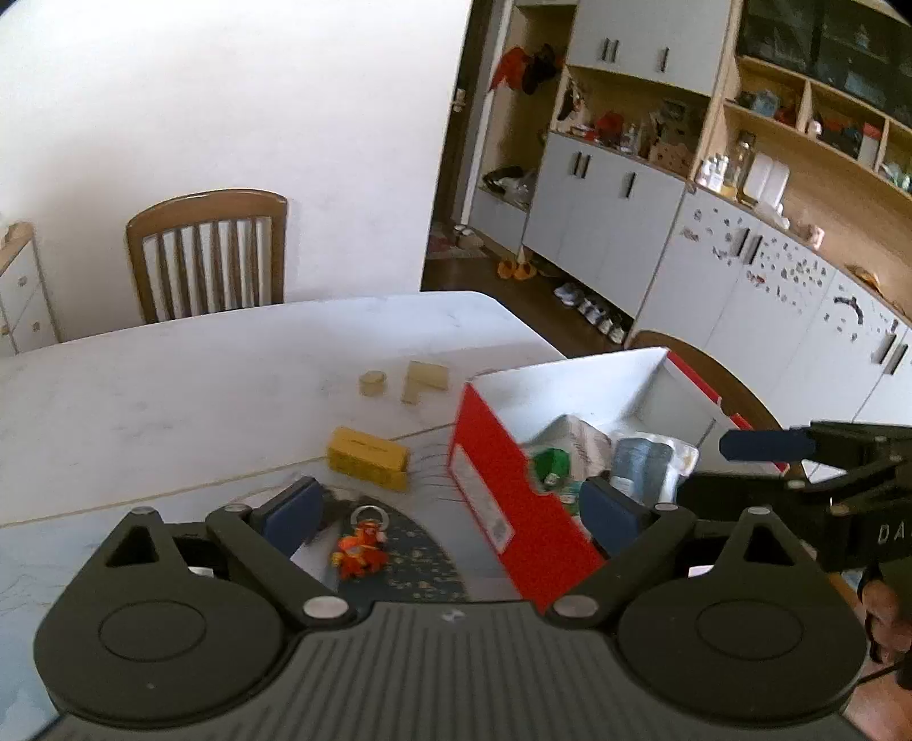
need width of the yellow block @ <356, 454>
In centimeters, please. Format: JSON
Answer:
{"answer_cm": 4.1}
Which is nearer to us in this shot, the yellow block @ <356, 454> or the box @ <647, 389>? Format: JSON
Answer:
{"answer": "yellow block"}
How long does the yellow block @ <356, 454> measure from end to end? In centimeters, please. Format: JSON
Answer:
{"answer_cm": 7.3}
